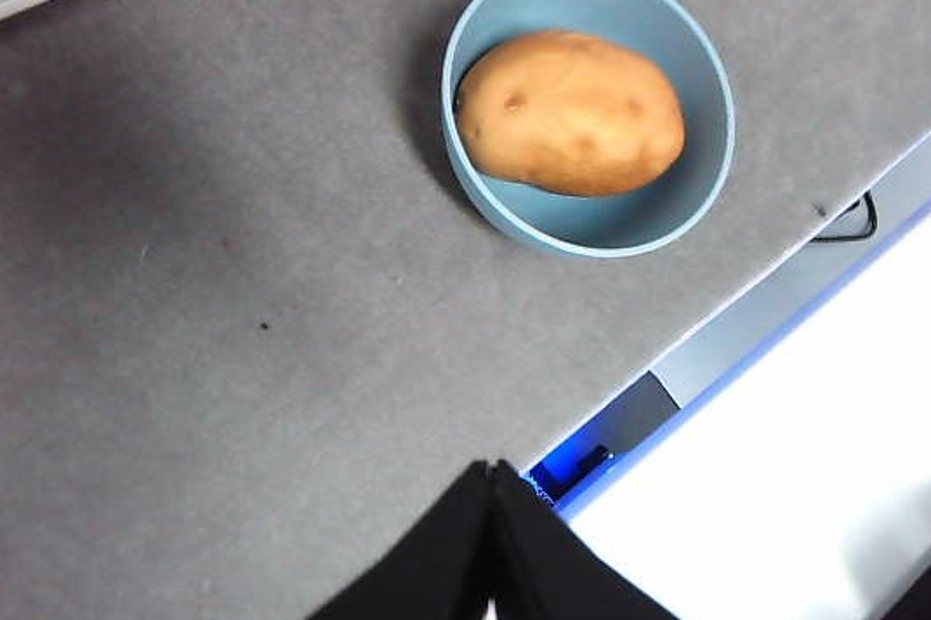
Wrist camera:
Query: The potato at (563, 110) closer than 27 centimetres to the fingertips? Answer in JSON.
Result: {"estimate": true}
